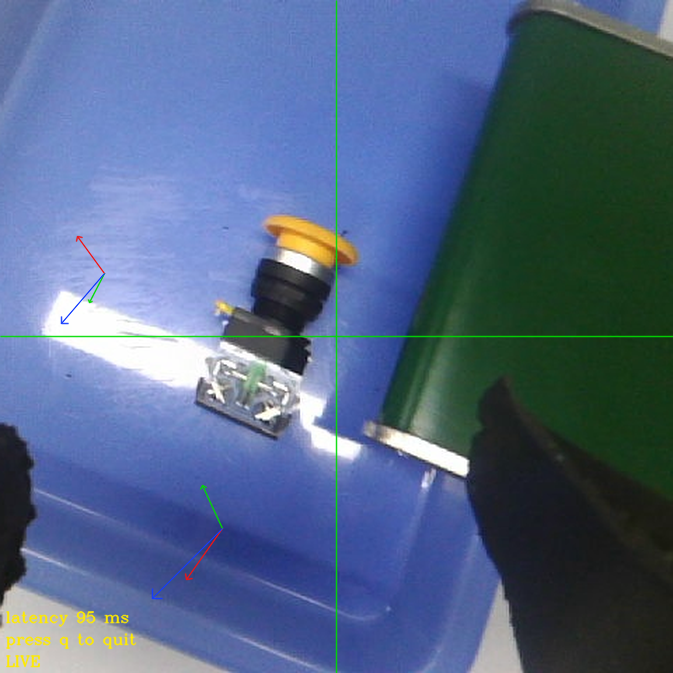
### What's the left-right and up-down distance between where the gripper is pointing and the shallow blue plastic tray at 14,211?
9.2 cm left, 1.1 cm up

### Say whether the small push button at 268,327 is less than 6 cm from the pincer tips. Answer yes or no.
no

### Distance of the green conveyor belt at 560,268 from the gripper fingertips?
around 13.9 cm

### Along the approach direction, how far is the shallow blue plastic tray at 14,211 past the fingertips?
around 17.7 cm

